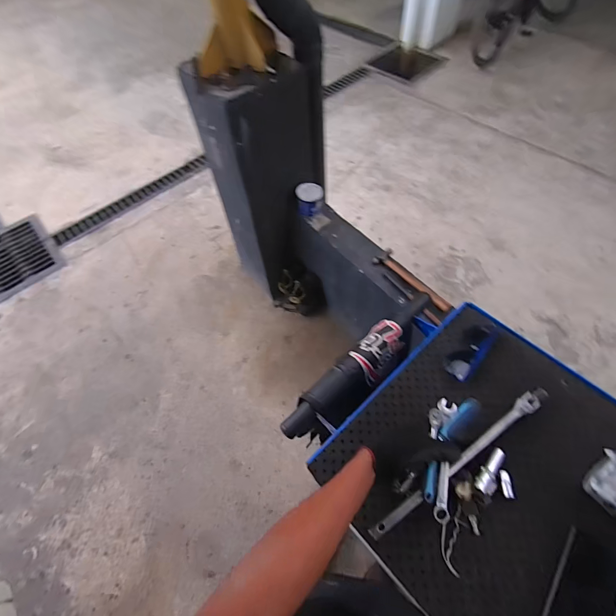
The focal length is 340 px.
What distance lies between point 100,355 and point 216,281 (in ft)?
2.425

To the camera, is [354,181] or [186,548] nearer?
[186,548]

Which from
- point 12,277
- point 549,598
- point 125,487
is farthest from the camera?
point 12,277

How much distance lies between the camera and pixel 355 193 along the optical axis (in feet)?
7.569

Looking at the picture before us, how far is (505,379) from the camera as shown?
632mm

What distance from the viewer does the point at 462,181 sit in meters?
2.372

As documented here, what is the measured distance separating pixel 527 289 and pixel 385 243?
0.819m

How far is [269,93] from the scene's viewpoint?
1137mm

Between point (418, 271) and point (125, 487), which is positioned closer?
point (125, 487)

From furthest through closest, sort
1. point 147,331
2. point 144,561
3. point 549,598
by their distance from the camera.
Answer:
1. point 147,331
2. point 144,561
3. point 549,598

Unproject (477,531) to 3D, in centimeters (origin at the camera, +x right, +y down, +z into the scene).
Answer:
(25.2, 33.2, 50.2)

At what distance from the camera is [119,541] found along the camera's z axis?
1.340m

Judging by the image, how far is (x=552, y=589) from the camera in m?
0.469

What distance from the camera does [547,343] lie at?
172.8 cm

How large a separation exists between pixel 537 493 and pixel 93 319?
216.7cm

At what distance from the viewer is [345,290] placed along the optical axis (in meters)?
1.509

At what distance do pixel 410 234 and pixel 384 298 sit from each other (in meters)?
1.078

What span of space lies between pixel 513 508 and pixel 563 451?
129mm

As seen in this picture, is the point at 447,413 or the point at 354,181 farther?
the point at 354,181

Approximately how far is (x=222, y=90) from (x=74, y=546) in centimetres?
177.9

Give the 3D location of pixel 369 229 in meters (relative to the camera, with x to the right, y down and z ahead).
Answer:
(0.393, -0.503, 2.166)

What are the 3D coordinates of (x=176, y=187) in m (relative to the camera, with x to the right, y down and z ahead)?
(-1.019, -0.928, 2.612)

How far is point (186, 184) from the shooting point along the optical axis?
8.529 ft
